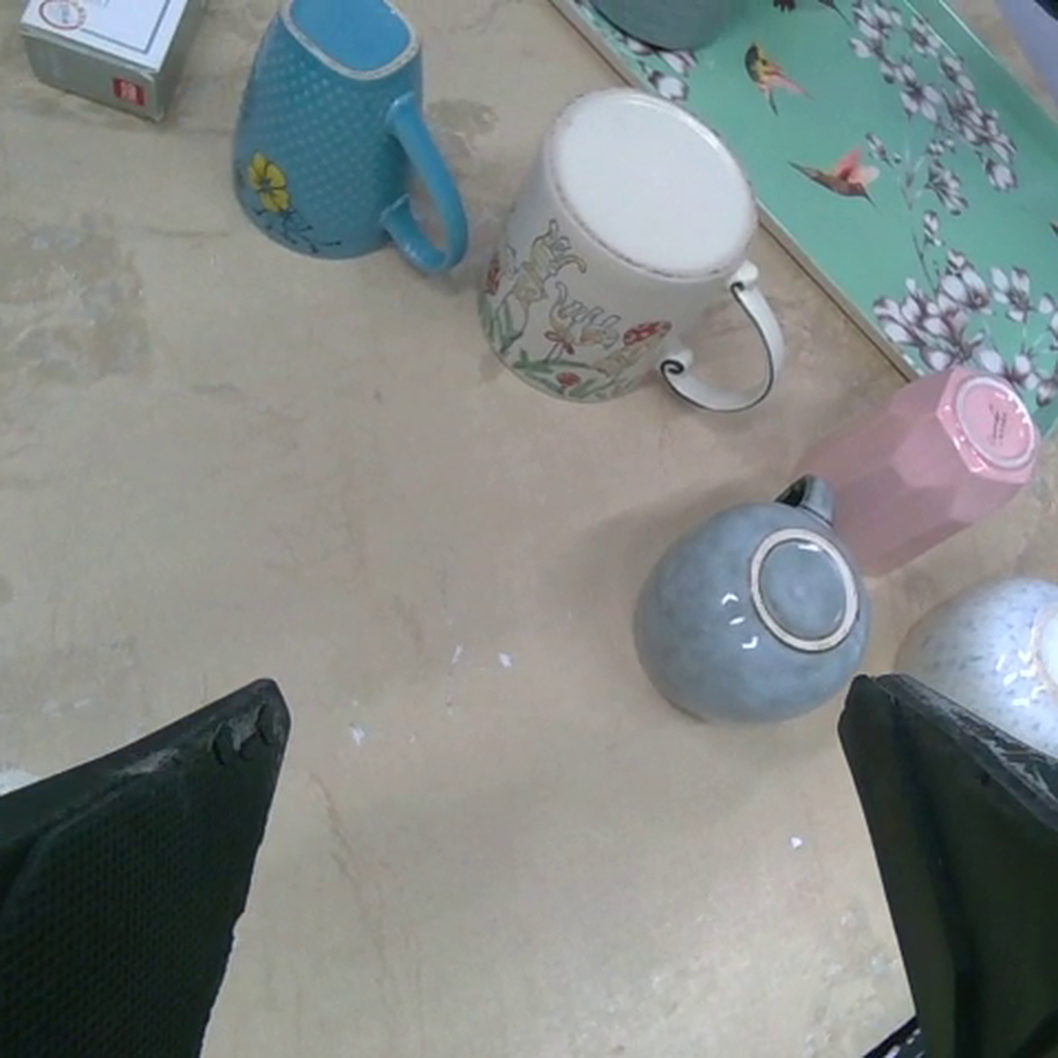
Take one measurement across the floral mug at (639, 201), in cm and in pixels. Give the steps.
Real size ≈ 13.7 cm
Edge pixels: (628, 392), (646, 95)
Size in pixels = √((646 − 628)² + (392 − 95)²) = 298 px
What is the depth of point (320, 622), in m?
0.396
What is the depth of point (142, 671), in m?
0.363
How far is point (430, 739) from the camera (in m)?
0.398
